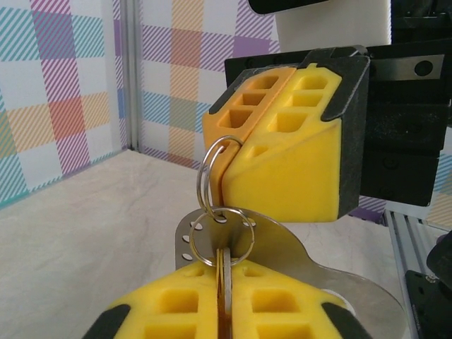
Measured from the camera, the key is 3.2 inches away.
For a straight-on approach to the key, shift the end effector 0.0 inches left and 0.6 inches up.
